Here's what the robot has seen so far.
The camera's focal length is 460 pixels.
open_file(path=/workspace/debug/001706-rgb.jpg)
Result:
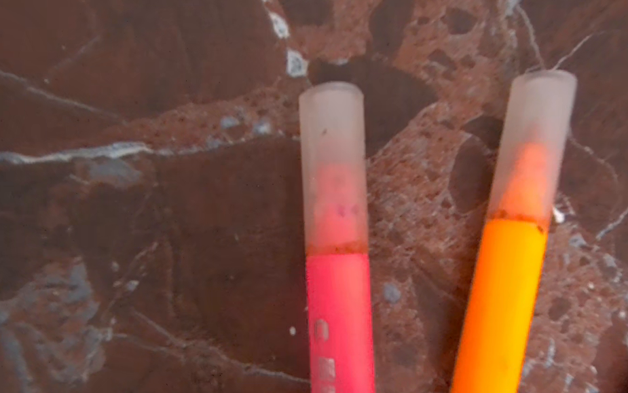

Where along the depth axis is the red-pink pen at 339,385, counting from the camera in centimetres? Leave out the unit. 9.9
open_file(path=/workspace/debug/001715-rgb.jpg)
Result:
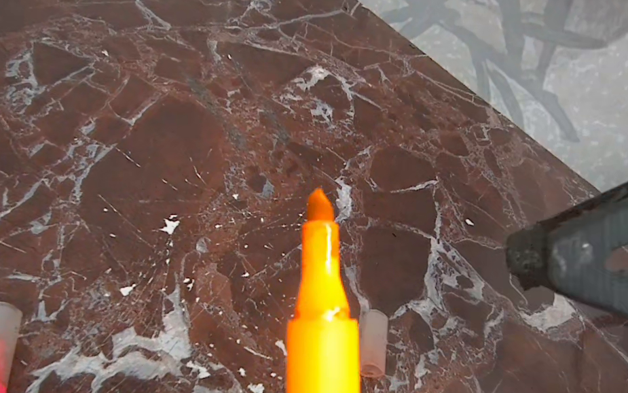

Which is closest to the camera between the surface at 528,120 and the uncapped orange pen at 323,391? uncapped orange pen at 323,391
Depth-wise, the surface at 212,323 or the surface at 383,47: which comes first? surface at 212,323
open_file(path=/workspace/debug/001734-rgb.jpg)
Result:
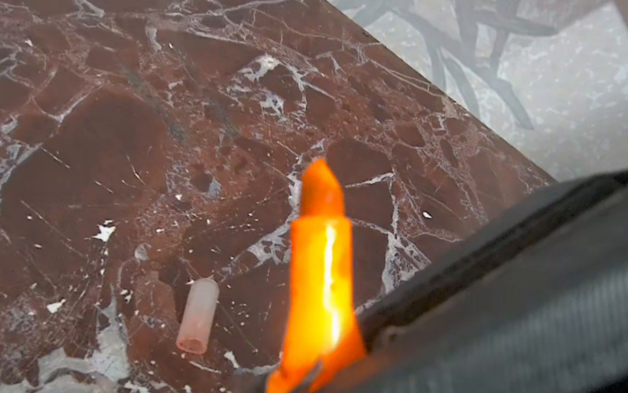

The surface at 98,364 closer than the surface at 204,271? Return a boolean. true
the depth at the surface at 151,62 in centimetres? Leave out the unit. 38.1
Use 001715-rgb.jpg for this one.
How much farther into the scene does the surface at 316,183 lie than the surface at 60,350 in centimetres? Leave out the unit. 14.0
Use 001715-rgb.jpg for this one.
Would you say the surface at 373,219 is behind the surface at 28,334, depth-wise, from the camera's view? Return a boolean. true
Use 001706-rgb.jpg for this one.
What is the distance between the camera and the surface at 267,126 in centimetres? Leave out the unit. 11.6
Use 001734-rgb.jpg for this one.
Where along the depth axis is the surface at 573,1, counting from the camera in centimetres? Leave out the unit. 50.8
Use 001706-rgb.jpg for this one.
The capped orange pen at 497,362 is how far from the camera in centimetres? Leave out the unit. 10.4
